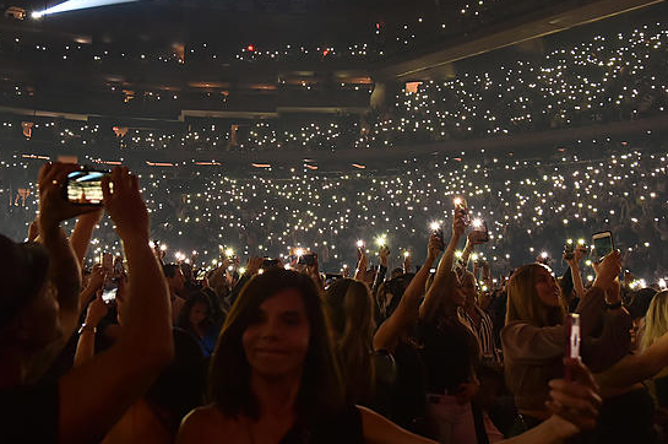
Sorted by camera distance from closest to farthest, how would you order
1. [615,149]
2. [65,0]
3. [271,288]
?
[271,288]
[615,149]
[65,0]

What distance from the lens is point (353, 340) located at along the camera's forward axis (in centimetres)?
372

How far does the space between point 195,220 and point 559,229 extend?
1720cm

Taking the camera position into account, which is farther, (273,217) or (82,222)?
(273,217)

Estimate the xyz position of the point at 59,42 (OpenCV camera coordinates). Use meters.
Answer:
(-13.33, -8.68, 29.09)

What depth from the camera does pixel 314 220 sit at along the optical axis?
31.0 m

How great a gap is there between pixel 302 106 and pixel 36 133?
13102 millimetres

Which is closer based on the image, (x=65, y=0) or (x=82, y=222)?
(x=82, y=222)

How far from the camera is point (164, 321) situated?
5.82ft

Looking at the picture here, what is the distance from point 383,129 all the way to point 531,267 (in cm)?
2548

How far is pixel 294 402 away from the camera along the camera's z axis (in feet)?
7.12

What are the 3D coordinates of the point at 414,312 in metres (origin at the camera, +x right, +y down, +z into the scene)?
(0.54, 0.60, 4.54)

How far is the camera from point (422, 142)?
27145mm

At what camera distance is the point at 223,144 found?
3113 centimetres

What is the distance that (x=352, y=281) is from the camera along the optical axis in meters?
4.06

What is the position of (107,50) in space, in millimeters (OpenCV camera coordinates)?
(-11444, -8597, 30502)

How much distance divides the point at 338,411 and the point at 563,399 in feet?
2.31

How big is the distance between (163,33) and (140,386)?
31992 millimetres

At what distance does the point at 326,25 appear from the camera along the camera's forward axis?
30.7 metres

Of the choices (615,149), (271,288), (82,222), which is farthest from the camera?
(615,149)

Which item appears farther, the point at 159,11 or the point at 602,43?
the point at 159,11

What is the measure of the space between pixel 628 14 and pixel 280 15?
15426mm

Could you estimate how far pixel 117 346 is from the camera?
1.71m
